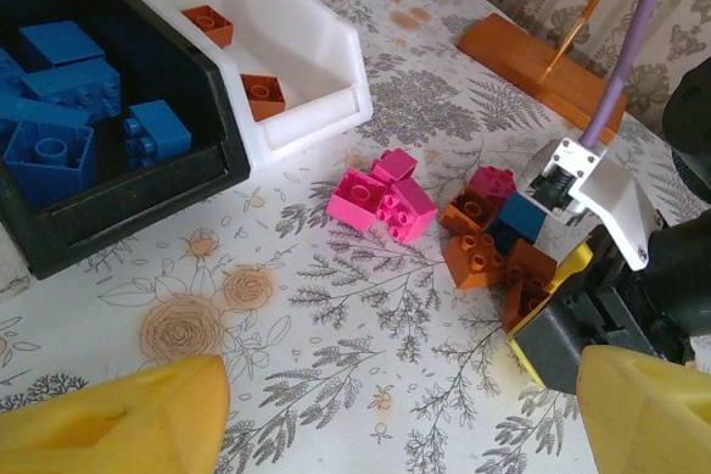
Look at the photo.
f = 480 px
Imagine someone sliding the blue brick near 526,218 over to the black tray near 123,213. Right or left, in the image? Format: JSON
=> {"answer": "left"}
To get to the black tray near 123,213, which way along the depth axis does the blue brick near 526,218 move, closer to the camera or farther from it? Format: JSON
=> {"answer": "closer"}
